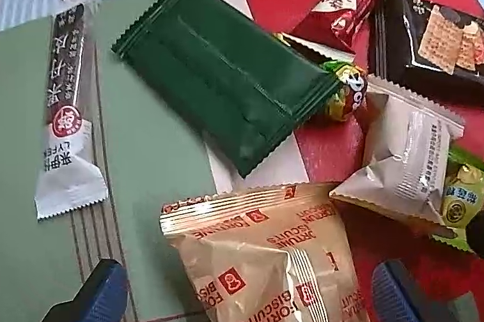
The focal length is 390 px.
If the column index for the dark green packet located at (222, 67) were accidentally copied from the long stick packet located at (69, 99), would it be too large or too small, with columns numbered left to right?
Too small

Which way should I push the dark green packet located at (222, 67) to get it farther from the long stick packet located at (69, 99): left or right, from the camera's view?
Right

